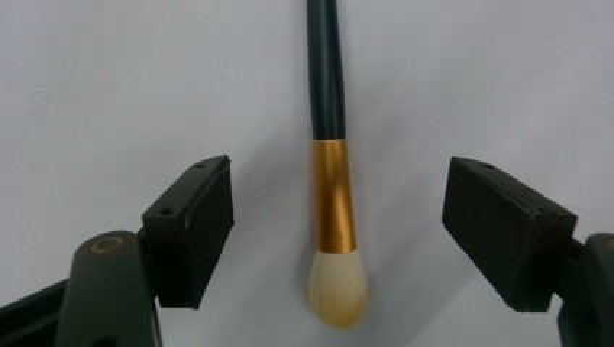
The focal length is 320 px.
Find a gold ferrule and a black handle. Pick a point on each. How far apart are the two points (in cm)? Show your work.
Gold ferrule: pixel (335, 236), depth: about 12.6 cm
Black handle: pixel (326, 104), depth: about 11.7 cm
Gap across the image: about 5.1 cm
Depth gap = 12.6 - 11.7 = 0.9 cm
Straight-line distance = sqrt(gap across the image^2 + depth gap^2) = sqrt(5.1^2 + 0.9^2) = 5.2 cm
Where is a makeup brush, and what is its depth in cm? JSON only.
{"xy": [338, 281], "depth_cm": 12.5}
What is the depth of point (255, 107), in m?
0.127
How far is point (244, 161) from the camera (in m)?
0.131
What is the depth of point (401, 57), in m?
0.126
